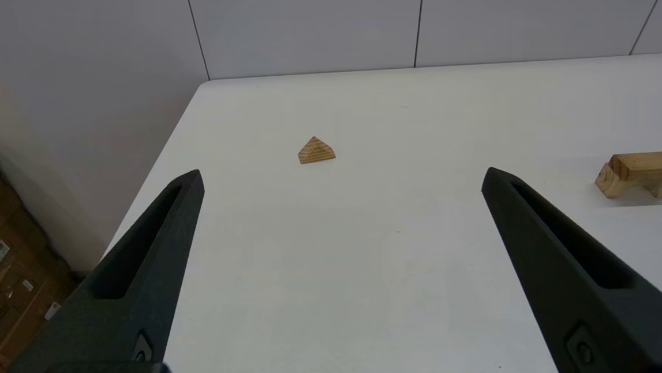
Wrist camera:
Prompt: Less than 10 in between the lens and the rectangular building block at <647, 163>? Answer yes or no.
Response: no

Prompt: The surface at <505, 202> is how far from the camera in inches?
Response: 4.4 in

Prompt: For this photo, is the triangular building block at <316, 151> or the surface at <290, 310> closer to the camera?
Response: the surface at <290, 310>

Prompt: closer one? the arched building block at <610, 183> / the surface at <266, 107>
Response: the arched building block at <610, 183>

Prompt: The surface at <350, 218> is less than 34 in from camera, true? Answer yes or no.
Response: yes

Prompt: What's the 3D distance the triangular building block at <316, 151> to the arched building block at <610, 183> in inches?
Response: 13.4 in

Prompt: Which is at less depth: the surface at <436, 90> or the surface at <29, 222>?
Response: the surface at <436, 90>

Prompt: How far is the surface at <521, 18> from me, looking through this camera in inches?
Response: 26.6 in

